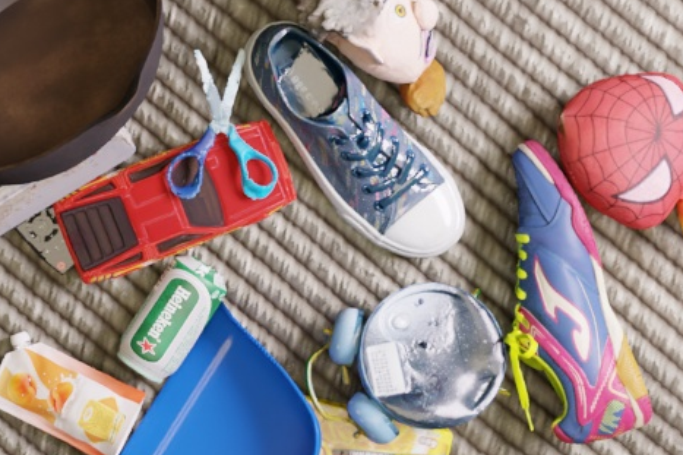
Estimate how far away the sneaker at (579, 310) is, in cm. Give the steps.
Opposite edges: (520, 144), (619, 435)
Real size across the line of sight ≈ 24.2 cm
Size in pixels = sqrt((619 - 520)^2 + (435 - 144)^2) = 307 px
Focal length ≈ 1340 px
Depth = focal length * real size / size in pixels = 1340 * 24.2 / 307 = 105.6 cm
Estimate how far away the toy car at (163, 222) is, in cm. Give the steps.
Opposite edges: (66, 244), (284, 156)
Real size across the line of sight ≈ 19.0 cm
Size in pixels = sqrt((284 - 66)^2 + (244 - 156)^2) = 235 px
Depth = focal length * real size / size in pixels = 1340 * 19.0 / 235 = 108.3 cm
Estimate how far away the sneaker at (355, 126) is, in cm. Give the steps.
Opposite edges: (250, 39), (449, 248)
Real size across the line of sight ≈ 22.8 cm
Size in pixels = sqrt((449 - 250)^2 + (248 - 39)^2) = 289 px
Depth = focal length * real size / size in pixels = 1340 * 22.8 / 289 = 105.7 cm
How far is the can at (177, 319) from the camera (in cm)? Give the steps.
Opposite edges: (208, 264), (136, 372)
Real size across the line of sight ≈ 10.5 cm
Size in pixels = sqrt((208 - 136)^2 + (372 - 264)^2) = 130 px
Depth = focal length * real size / size in pixels = 1340 * 10.5 / 130 = 108.2 cm
